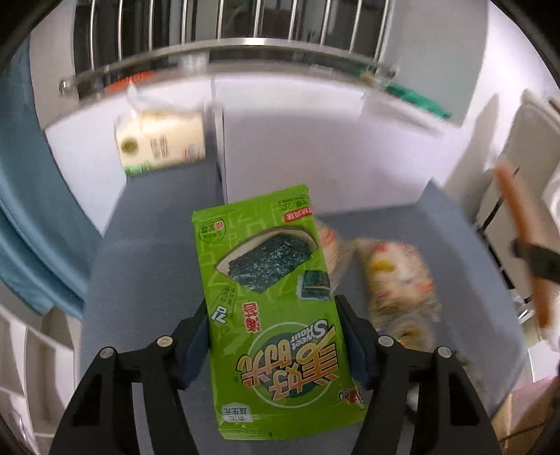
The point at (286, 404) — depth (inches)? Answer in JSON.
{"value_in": 2.8}
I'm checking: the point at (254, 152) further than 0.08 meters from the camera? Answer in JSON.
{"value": true}
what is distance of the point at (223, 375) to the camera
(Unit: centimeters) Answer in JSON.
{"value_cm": 8.4}
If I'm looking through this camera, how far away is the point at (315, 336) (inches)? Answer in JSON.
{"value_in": 3.4}
